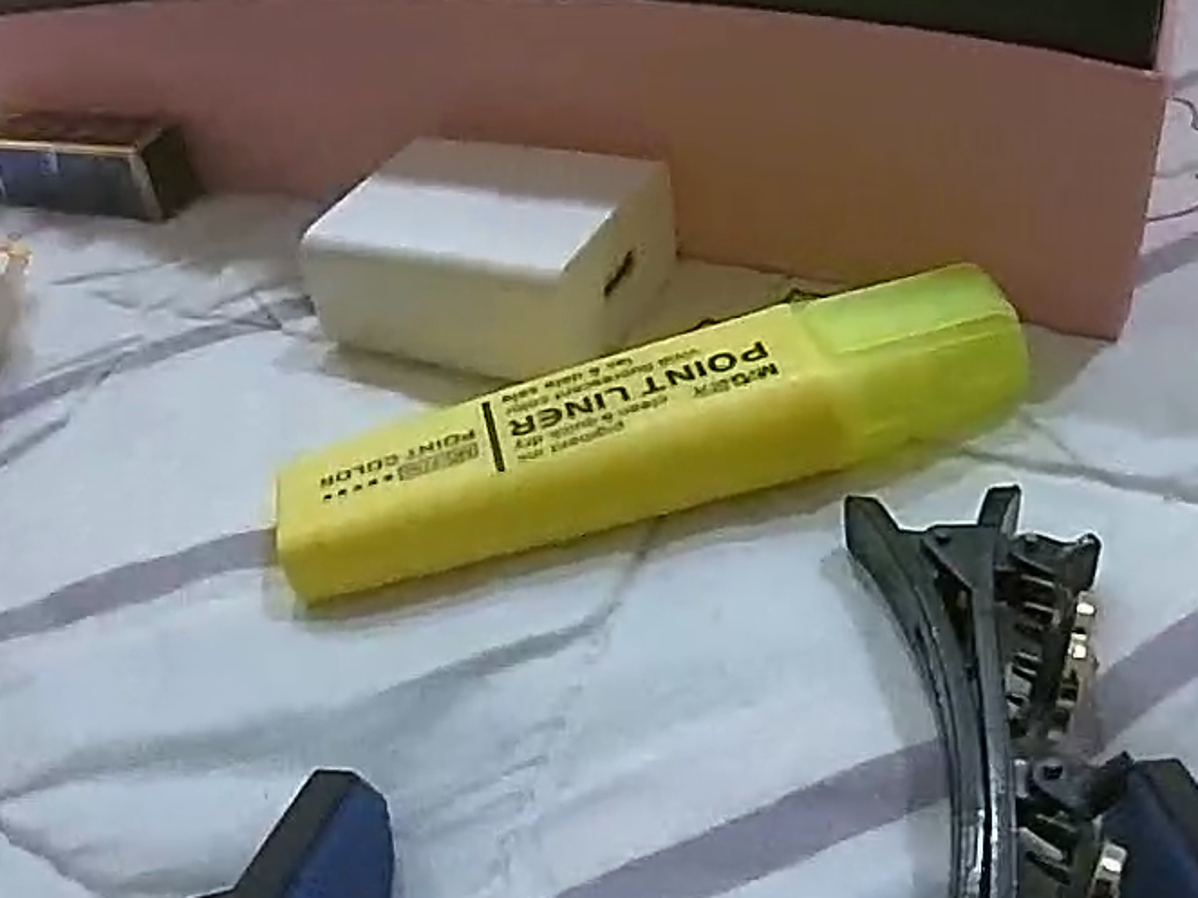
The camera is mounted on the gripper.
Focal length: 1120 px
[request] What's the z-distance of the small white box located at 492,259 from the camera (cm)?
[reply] about 15.8 centimeters
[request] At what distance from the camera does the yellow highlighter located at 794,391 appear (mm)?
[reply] about 141 millimeters
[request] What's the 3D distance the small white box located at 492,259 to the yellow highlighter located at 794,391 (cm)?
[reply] about 5.1 centimeters
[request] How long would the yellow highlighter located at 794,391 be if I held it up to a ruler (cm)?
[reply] about 10.2 centimeters
